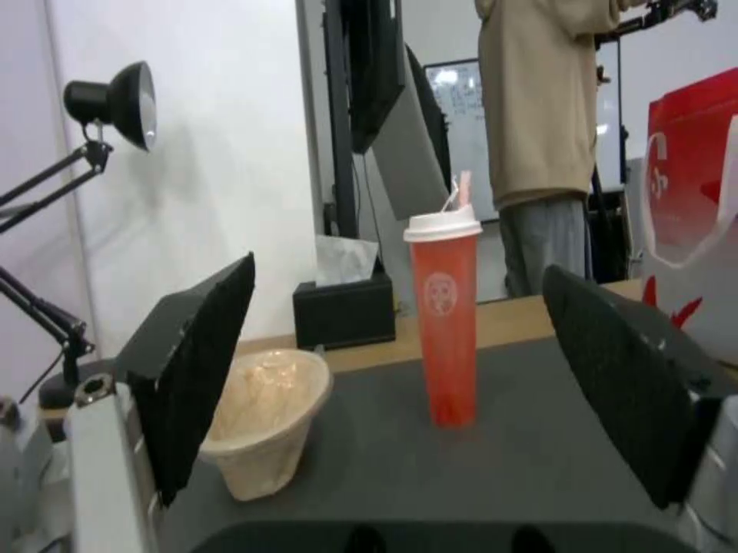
Say how far point (330, 423) is from point (450, 144). In inches, please.
about 109.4 inches
between point (576, 438) and point (135, 296) which is further from camera
point (135, 296)
How far off is point (270, 435) from whoever took this picture? In inches, please.
about 12.6 inches
